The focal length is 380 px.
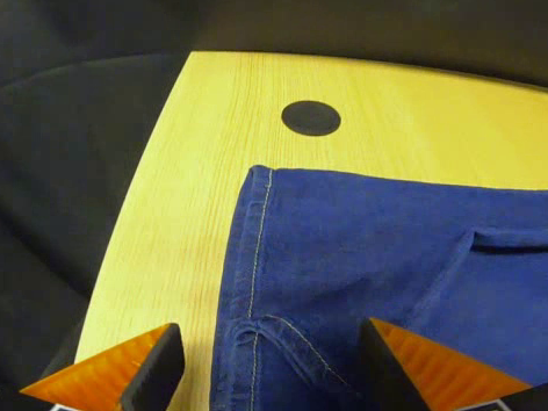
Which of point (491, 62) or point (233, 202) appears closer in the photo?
point (233, 202)

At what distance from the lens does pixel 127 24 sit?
1.172 feet

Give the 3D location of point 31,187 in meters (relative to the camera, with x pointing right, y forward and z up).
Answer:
(-0.354, 0.461, 0.023)

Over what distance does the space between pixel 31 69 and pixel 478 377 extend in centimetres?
55.5

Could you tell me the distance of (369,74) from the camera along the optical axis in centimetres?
39.1

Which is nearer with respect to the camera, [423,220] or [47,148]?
[423,220]

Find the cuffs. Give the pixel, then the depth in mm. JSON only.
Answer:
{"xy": [256, 401], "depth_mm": 158}

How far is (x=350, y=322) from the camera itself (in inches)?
7.49

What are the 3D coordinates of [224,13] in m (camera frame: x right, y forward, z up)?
(-0.054, 0.354, 0.238)

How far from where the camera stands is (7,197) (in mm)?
453

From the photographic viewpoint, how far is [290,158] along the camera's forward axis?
0.959 feet

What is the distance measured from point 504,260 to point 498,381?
16.1cm

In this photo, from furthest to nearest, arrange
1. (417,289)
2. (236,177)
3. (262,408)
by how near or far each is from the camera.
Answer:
(236,177) → (417,289) → (262,408)

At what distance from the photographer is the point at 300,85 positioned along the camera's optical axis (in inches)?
14.39

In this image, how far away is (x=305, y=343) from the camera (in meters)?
0.181

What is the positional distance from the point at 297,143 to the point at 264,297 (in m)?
0.160

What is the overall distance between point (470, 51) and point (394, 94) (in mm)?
147

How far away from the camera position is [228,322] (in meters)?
0.191
